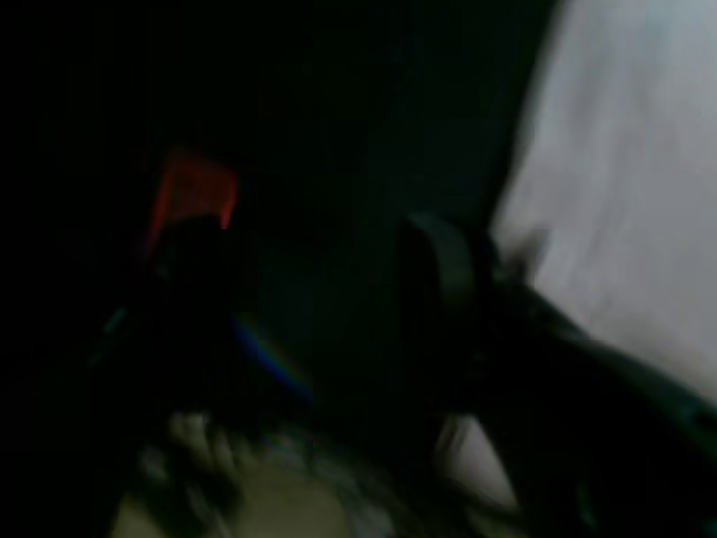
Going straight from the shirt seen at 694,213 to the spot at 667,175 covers 1 inch.
